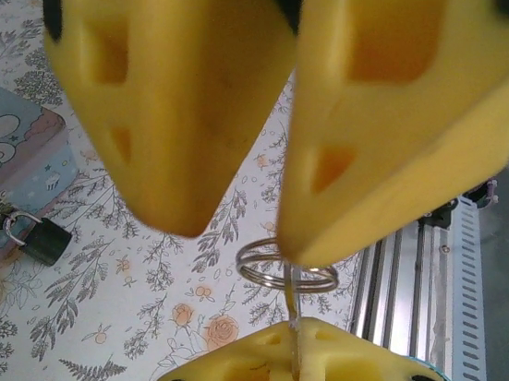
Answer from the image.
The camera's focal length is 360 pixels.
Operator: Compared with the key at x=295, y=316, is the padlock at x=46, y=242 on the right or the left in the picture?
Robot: Left
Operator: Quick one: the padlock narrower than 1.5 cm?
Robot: No
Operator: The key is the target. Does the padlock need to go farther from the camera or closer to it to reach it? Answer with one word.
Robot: Closer
